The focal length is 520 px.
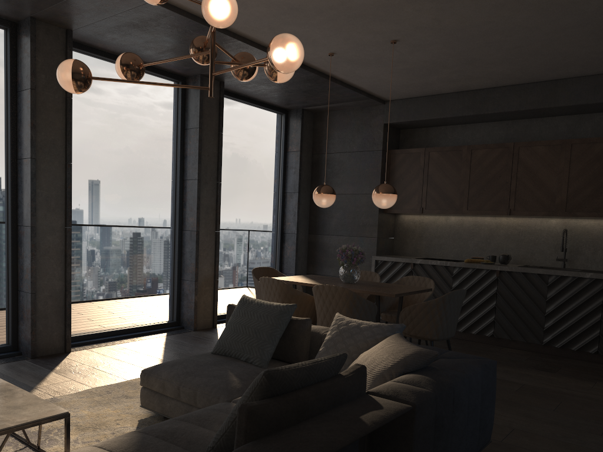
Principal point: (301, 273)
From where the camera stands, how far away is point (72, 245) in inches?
207

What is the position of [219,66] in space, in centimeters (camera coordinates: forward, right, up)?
(567, -90, 226)

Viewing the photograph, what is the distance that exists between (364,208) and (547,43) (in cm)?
315

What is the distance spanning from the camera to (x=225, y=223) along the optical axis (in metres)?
6.91

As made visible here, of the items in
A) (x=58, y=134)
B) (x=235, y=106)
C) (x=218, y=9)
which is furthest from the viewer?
(x=235, y=106)

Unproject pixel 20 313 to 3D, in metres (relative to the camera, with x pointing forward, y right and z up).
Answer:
(4.82, -2.60, -0.37)

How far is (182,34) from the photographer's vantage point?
474 centimetres

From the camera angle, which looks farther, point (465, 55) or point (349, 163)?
point (349, 163)

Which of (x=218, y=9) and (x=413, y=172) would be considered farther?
(x=413, y=172)

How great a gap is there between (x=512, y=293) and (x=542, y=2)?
318 centimetres

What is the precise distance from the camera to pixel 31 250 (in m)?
4.65

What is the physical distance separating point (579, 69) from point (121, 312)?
5508 mm

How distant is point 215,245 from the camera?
643 centimetres

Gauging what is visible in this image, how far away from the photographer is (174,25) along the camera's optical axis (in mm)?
4536

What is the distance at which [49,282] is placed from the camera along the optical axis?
4841mm

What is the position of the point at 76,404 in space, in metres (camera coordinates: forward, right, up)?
(3.58, -1.55, -0.90)

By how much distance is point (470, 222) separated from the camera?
690cm

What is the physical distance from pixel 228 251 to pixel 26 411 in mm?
4513

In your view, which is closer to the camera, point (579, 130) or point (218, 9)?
point (218, 9)

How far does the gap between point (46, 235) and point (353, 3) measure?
334 cm

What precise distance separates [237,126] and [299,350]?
169 inches

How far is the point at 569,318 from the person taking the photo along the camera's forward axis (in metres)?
5.70

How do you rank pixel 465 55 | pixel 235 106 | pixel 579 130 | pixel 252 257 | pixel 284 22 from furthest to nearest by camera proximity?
pixel 252 257 → pixel 235 106 → pixel 579 130 → pixel 465 55 → pixel 284 22
